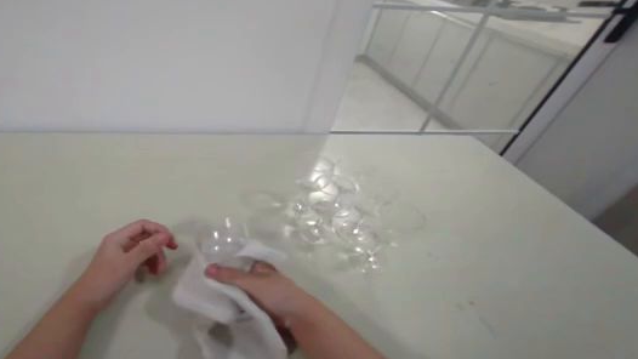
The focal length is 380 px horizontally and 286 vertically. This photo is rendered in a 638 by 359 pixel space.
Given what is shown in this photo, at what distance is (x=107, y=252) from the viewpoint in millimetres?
412

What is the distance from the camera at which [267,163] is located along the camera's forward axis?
0.707 metres

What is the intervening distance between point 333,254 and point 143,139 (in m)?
0.459

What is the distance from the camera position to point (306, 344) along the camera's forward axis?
44.7 centimetres

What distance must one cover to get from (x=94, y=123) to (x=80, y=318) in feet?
1.670

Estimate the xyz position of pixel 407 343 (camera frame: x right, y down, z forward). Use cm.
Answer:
(8.8, 23.7, 51.0)

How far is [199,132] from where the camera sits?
0.770m

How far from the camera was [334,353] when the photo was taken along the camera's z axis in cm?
44.1

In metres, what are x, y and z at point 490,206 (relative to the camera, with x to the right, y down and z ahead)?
(0.291, 0.053, 0.782)

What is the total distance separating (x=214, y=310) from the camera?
41.1 centimetres

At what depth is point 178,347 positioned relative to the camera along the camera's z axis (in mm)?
428

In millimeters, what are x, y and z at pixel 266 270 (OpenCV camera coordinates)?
(-64, 131, 452)

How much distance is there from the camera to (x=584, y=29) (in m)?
1.931

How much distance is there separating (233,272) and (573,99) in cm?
126.3

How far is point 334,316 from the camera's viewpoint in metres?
0.460

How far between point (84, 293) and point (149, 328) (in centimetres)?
9.4
